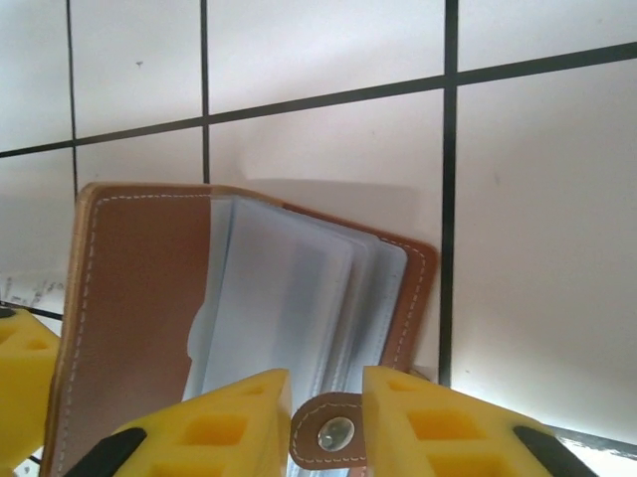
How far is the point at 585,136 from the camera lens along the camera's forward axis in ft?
0.33

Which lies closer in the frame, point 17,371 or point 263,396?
point 263,396

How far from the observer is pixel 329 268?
0.12m

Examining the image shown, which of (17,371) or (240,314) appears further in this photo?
(240,314)

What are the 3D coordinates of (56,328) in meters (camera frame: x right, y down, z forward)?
(-0.158, 0.052, 0.235)

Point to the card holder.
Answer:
[140, 269]

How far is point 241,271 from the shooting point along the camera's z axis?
139 millimetres

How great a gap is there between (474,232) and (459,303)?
0.072ft

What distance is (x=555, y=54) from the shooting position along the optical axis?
0.10 metres

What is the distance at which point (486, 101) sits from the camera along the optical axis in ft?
0.36

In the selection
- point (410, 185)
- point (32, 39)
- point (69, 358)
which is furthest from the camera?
point (32, 39)

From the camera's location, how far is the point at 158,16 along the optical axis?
175mm

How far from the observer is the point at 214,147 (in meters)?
0.16

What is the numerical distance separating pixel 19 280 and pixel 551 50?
1.008 ft

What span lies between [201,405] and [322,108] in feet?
0.34

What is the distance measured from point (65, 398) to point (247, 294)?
0.06 metres

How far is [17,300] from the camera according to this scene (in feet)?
0.84

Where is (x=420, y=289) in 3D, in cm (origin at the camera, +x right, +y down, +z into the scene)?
(3.2, 1.5, 12.2)
